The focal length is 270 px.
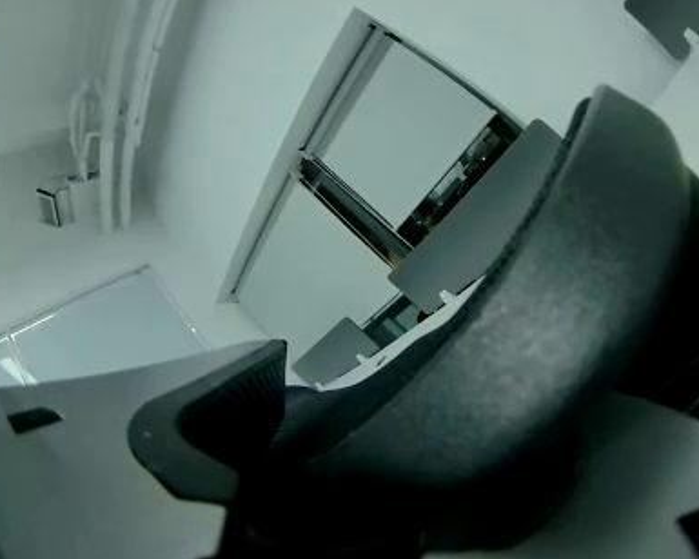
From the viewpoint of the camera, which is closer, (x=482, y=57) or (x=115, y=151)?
(x=482, y=57)

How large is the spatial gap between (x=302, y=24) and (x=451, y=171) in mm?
869

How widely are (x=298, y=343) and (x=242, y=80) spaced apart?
1.675m

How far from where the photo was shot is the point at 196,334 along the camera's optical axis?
189.8cm

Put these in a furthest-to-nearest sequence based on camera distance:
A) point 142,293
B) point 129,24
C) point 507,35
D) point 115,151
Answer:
point 142,293 → point 115,151 → point 129,24 → point 507,35

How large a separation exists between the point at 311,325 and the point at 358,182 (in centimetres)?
98.9

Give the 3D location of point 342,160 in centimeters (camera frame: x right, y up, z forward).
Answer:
(-3.6, 55.4, 120.3)

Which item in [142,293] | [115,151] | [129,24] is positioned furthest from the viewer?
[142,293]

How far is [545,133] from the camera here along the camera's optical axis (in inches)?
23.15

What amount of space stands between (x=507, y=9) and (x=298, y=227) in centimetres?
133.2

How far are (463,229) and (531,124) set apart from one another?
38.9 cm

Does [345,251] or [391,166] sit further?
[345,251]

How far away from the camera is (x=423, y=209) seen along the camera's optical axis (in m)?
1.140

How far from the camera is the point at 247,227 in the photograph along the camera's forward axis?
1.509 m

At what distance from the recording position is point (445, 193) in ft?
3.475

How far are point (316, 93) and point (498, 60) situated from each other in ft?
2.366

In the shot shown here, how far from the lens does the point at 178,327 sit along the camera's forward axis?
6.110ft

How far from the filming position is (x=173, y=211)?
1851mm

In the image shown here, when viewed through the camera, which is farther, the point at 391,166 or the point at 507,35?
the point at 391,166

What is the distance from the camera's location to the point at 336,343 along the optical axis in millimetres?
1450

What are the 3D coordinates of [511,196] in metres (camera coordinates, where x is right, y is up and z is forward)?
(0.491, 0.231, 0.731)

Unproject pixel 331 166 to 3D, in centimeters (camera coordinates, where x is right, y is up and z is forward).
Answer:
(-9.0, 54.3, 124.3)

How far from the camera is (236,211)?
1.461 meters
